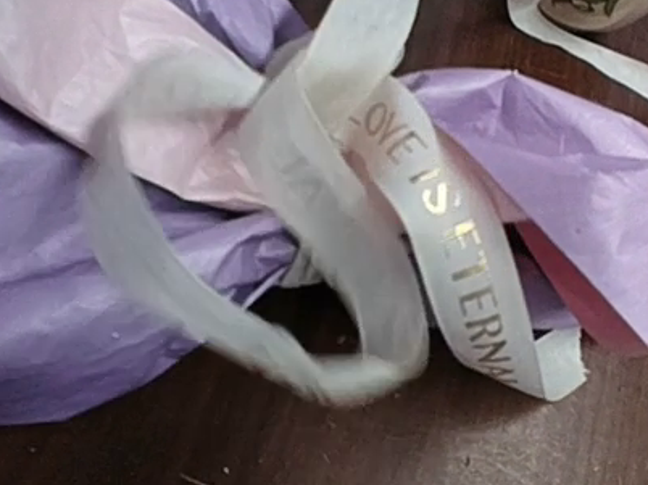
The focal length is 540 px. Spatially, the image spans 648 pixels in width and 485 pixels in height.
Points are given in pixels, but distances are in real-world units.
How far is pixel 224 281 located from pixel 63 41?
7.4 centimetres

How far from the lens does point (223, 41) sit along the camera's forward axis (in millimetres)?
163

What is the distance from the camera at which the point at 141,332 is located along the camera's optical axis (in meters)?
0.128

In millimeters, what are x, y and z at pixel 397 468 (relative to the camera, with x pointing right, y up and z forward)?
(23, -71, 160)

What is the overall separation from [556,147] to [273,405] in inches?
4.99

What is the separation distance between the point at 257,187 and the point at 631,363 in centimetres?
16.3

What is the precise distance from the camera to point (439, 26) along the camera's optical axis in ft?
0.938

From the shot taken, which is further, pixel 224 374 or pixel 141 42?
pixel 224 374

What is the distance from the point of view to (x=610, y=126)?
167 mm

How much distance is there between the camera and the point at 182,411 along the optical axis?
6.23 inches

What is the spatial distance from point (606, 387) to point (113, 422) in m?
0.178

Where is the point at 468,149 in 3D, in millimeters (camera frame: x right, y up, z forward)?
(34, 22, 123)

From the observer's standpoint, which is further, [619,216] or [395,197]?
[395,197]

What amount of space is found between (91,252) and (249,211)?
0.046 meters

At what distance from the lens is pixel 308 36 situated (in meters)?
0.178

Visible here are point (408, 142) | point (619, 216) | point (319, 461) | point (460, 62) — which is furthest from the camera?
point (460, 62)

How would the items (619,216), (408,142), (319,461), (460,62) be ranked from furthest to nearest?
(460,62) → (319,461) → (408,142) → (619,216)

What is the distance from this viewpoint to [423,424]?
16.8 centimetres

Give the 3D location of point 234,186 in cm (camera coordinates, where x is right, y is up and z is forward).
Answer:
(-2.5, 1.6, 15.0)

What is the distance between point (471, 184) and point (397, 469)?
92mm

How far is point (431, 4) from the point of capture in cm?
29.8

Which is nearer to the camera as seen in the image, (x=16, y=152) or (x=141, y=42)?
(x=16, y=152)

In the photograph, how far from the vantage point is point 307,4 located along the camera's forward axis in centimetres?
27.6
